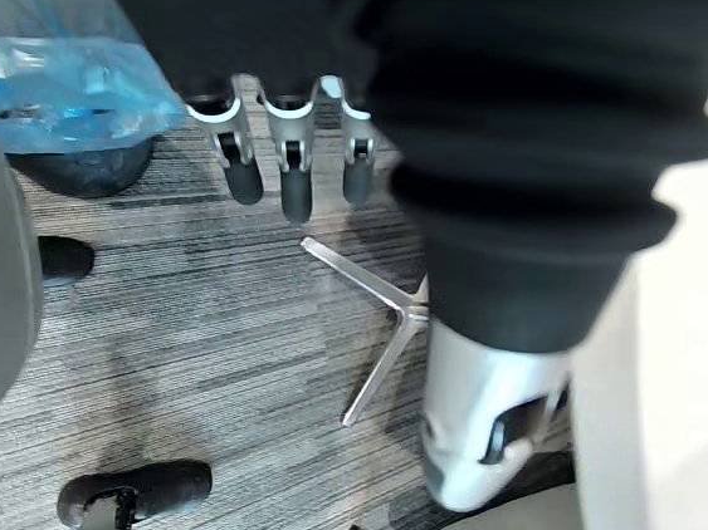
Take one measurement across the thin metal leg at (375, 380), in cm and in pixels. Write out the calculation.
Actual size ≈ 21.6 cm
Endpoints: (350, 424), (411, 320)
Size in the image = √((411 − 350)² + (424 − 320)²) = 121 px
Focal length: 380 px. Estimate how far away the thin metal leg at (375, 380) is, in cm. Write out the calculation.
Distance = focal length × actual size / size in the image = 380 × 21.6 / 121 = 67.8 cm
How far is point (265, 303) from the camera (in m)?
0.638
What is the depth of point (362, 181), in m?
0.168
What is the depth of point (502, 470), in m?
0.080
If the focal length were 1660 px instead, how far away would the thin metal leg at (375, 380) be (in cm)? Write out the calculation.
Distance = focal length × actual size / size in the image = 1660 × 21.6 / 121 = 296.3 cm
